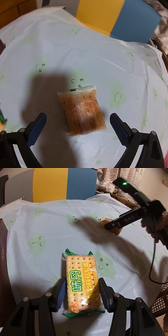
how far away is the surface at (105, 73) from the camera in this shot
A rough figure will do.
Approximately 19 cm.
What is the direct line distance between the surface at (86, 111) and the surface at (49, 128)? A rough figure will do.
Approximately 7 cm.
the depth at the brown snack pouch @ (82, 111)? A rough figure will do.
Approximately 12 cm.
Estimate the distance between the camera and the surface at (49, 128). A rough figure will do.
Approximately 12 cm.
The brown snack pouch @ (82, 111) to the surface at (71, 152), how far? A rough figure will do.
Approximately 9 cm.
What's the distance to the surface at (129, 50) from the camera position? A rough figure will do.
Approximately 25 cm.
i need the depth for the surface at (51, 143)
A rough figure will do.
Approximately 11 cm.
